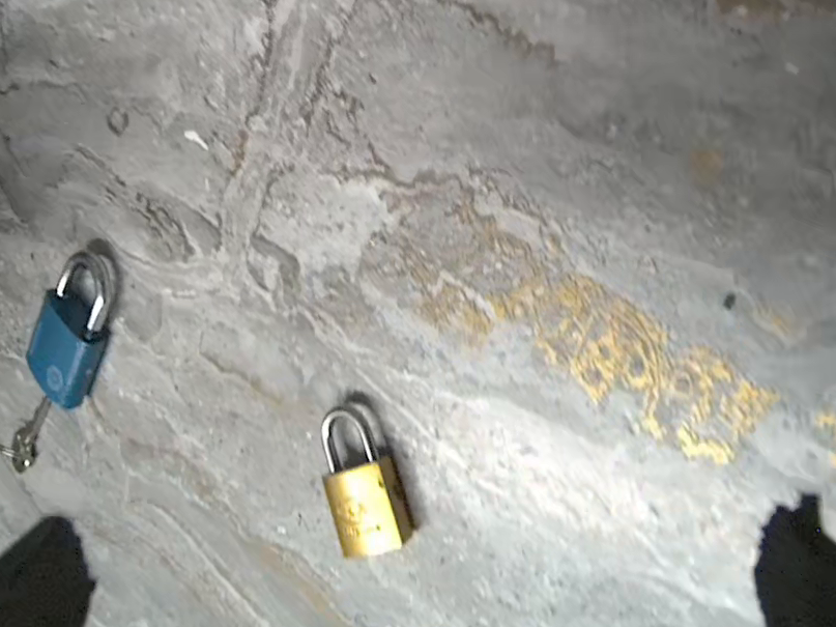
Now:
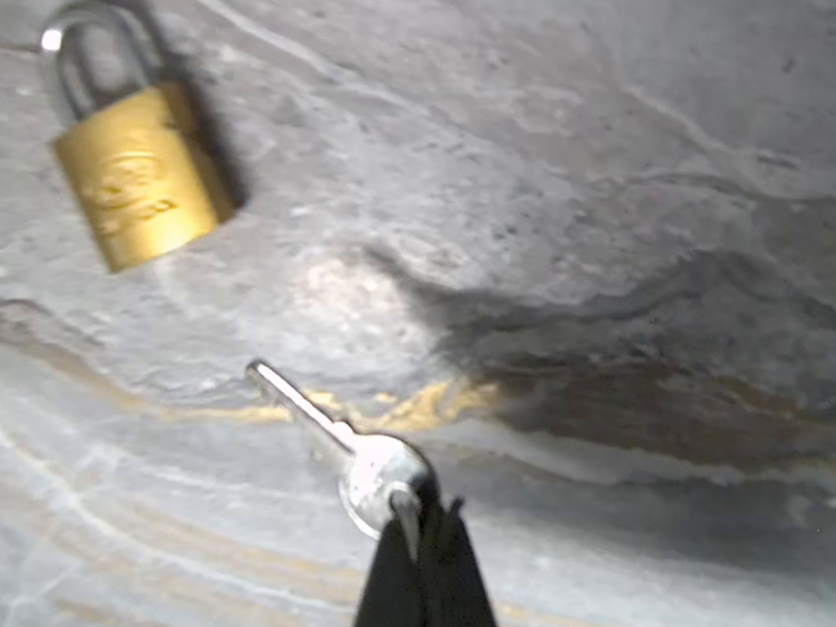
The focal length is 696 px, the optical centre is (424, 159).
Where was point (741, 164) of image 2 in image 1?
[682, 577]
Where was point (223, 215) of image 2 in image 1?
[406, 536]
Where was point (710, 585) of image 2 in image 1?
out of view
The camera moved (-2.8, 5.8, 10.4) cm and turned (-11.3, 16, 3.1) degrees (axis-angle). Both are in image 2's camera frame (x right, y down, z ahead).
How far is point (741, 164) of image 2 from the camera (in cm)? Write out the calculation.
In image 1: (682, 577)
Lens distortion: small, but non-square pixels can throw off triangulation
Depth by eye: about 9.7 cm
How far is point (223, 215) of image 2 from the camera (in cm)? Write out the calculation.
In image 1: (406, 536)
Lens distortion: small, but non-square pixels can throw off triangulation
Depth by eye: about 11.6 cm
